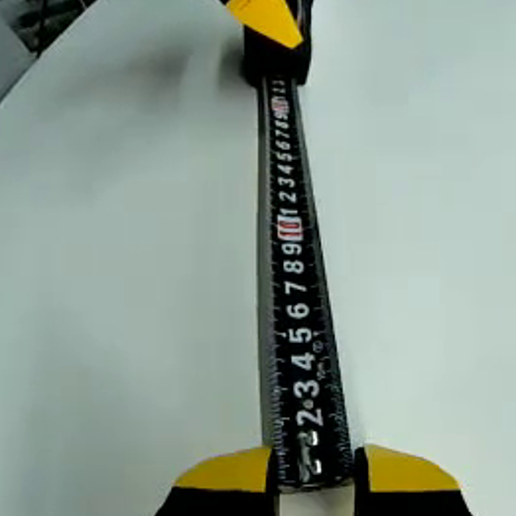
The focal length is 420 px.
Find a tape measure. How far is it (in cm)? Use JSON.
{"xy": [306, 418], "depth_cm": 11.4}
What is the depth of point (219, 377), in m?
0.140
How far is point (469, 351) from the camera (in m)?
0.147
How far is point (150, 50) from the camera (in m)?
0.319
